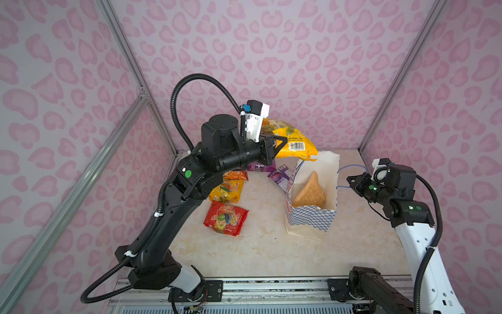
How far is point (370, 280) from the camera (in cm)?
60.5
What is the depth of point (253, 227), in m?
0.914
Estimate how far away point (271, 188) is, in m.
1.054
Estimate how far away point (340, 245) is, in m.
0.866
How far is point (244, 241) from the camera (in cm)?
87.3
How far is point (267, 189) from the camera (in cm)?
104.9
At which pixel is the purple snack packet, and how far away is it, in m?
(282, 175), 1.067 m
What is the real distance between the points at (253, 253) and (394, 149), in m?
0.865
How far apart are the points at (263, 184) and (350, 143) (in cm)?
63.9
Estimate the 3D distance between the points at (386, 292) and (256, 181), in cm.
69.8
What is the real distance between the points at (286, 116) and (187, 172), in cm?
82.6
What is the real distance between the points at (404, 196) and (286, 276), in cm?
52.9
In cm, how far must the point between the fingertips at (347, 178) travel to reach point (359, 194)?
9.9
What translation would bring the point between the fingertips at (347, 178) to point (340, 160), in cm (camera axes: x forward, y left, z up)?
7.9, -0.4, 7.0
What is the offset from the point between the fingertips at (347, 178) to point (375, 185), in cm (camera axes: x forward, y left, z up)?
-13.0, -2.5, -1.7
